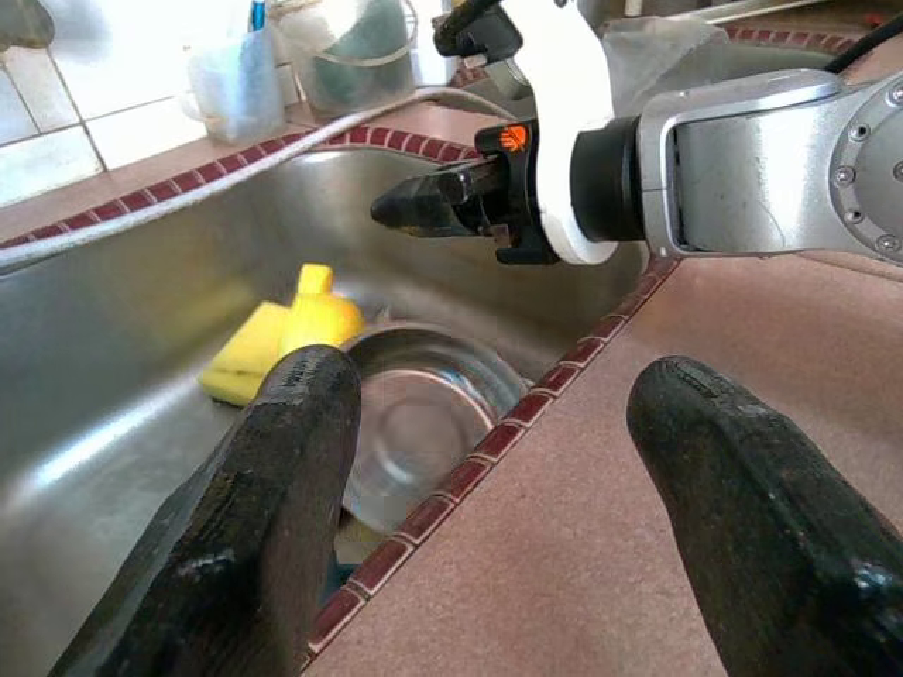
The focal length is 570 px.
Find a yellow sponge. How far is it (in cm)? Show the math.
Location: (233, 377)
Edge pixels: (218, 398), (285, 308)
Span in pixels = √((285 - 218)² + (398 - 308)²) = 112 px
Real span ≈ 9.0 cm
Depth = focal length × real span / span in pixels = 570 × 9.0 / 112 = 45.8 cm
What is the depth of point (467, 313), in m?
0.490
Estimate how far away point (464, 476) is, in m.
0.192
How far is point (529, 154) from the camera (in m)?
0.229
